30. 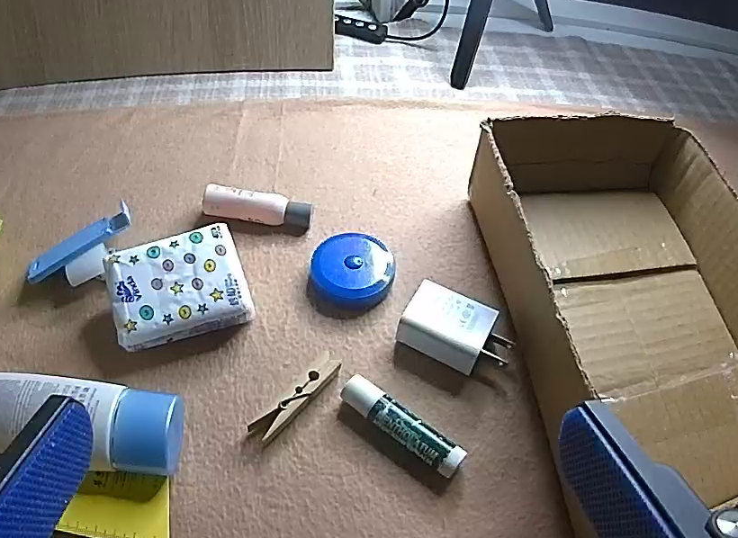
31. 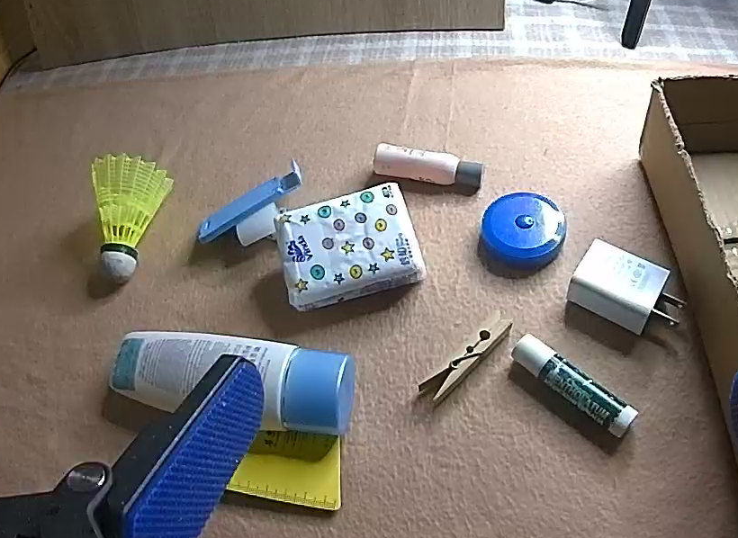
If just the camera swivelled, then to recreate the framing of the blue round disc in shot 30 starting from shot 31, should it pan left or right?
Right.
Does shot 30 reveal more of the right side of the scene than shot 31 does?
Yes.
